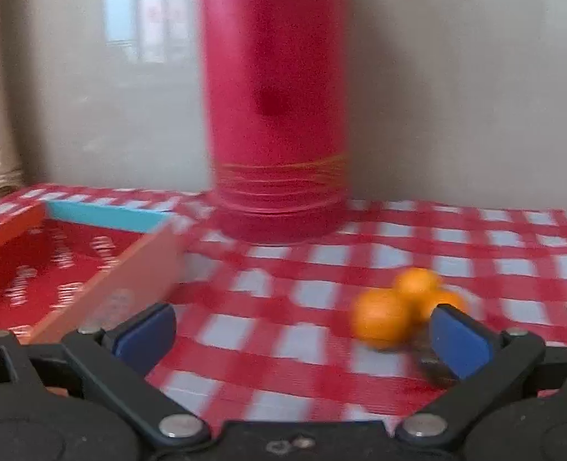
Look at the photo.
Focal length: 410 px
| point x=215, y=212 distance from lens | 42.0 centimetres |
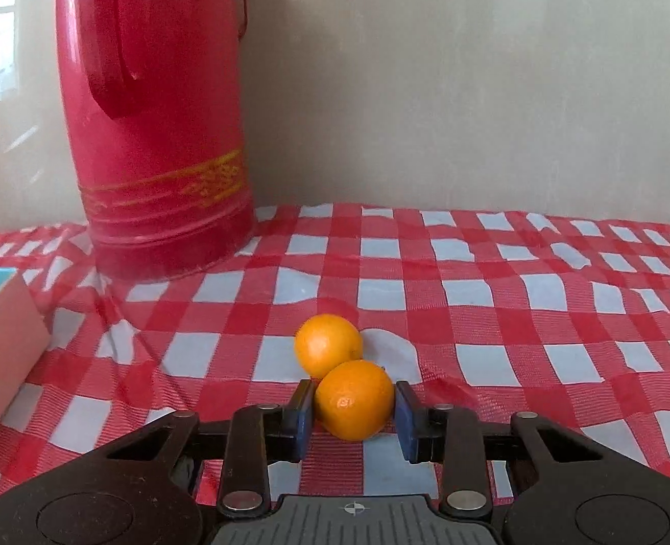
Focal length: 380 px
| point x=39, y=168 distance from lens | 36.8 centimetres |
